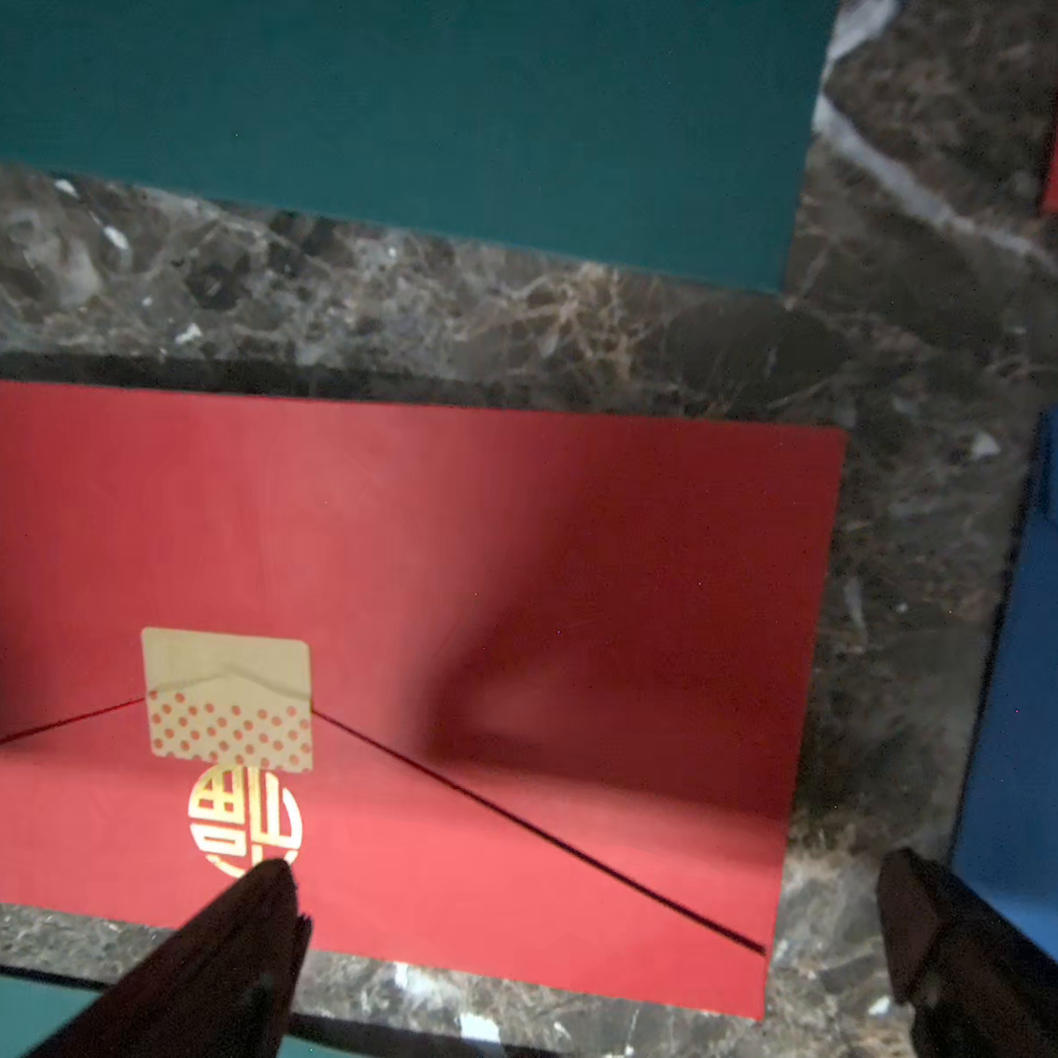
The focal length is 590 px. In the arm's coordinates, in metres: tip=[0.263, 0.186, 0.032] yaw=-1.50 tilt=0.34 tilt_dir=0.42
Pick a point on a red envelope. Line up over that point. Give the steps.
Red envelope: at (547, 585)
Going straight down, the gripper lands at: (605, 811)
Error right in the picture ≈ -0.010 m
Error up in the picture ≈ 0.041 m
Picture right, in the arm's axes = (cos(yaw), sin(yaw)) = (cos(-1.50), sin(-1.50)) = (0.071, -0.997)
Picture up, in the arm's axes = (-sin(yaw), cos(yaw)) = (0.997, 0.071)
Move = error right · picture right + error up · picture up = -0.010 · (0.071, -0.997) + 0.041 · (0.997, 0.071) = (0.040, 0.013) m
New position = tip + move = (0.263, 0.186) + (0.040, 0.013) = (0.303, 0.199) m
Length of the move = √(0.040² + 0.013²) = 0.042 m
Lined up before the move (within 0.02 m)? 0.042 ≥ 0.02, so no
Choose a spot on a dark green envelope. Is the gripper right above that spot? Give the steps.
Dark green envelope: at (600, 130)
Going straight down, the gripper lands at: (605, 811)
Error right in the picture ≈ -0.001 m
Error up in the picture ≈ 0.111 m
Picture right, in the arm's axes = (cos(yaw), sin(yaw)) = (cos(-1.50), sin(-1.50)) = (0.071, -0.997)
Picture up, in the arm's axes = (-sin(yaw), cos(yaw)) = (0.997, 0.071)
Move = error right · picture right + error up · picture up = -0.001 · (0.071, -0.997) + 0.111 · (0.997, 0.071) = (0.111, 0.009) m
New position = tip + move = (0.263, 0.186) + (0.111, 0.009) = (0.374, 0.195) m
Length of the move = √(0.111² + 0.009²) = 0.111 m
Lined up (within 0.02 m)? 0.111 ≥ 0.02, so no
